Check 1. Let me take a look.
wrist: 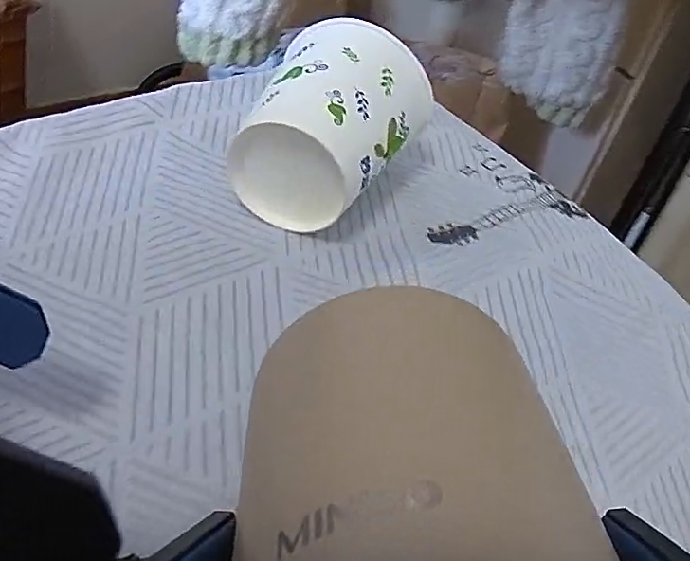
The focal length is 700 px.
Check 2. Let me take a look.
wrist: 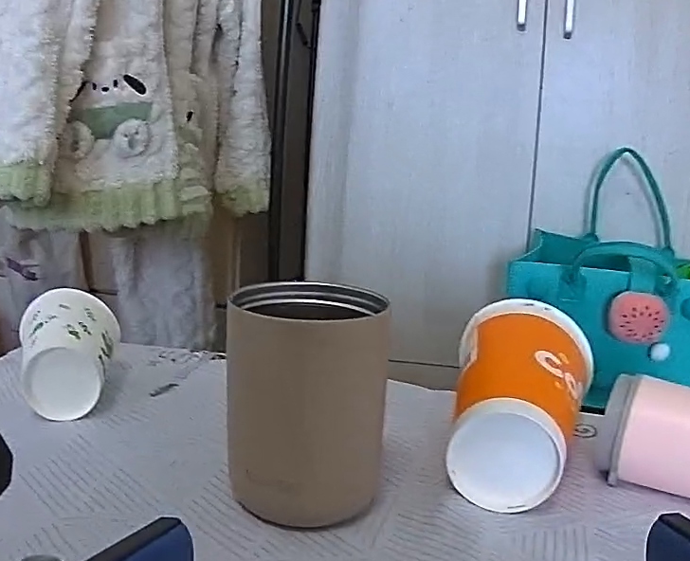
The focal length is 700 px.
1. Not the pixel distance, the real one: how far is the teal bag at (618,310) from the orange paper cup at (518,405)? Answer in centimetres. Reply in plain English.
The 3D distance between the teal bag at (618,310) and the orange paper cup at (518,405) comes to 57.7 cm.
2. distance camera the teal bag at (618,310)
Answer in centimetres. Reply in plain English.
Relative to the camera, the teal bag at (618,310) sits at a depth of 84.4 cm.
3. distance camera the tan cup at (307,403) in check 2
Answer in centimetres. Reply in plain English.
The picture puts the tan cup at (307,403) in check 2 at a depth of 29.8 cm.
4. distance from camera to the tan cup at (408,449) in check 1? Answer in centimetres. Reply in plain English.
The camera sees the tan cup at (408,449) in check 1 at a depth of 10.4 cm.
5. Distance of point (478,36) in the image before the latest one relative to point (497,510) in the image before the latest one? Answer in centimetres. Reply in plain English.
Measured point to point, point (497,510) in the image before the latest one and point (478,36) in the image before the latest one are 127.3 cm apart.
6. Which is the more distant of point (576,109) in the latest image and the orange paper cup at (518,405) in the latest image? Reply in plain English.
Given point (576,109) in the latest image and the orange paper cup at (518,405) in the latest image, the farther one from the lens is point (576,109) in the latest image.
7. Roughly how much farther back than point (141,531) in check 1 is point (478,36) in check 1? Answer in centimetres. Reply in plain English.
The front-to-back separation from point (141,531) in check 1 back to point (478,36) in check 1 is 106.7 cm.
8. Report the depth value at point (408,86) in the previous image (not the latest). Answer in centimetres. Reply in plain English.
The distance from the camera to point (408,86) in the previous image (not the latest) is 29.9 cm.
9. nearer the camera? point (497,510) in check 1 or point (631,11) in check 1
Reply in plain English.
Of point (497,510) in check 1 and point (631,11) in check 1, the camera is closer to point (497,510) in check 1.
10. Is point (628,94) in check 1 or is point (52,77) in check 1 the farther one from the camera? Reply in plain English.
Of point (628,94) in check 1 and point (52,77) in check 1, the more remote from the camera is point (52,77) in check 1.
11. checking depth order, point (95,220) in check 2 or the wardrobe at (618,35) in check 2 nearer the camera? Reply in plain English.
Depth-wise, of point (95,220) in check 2 and the wardrobe at (618,35) in check 2, the nearer is point (95,220) in check 2.
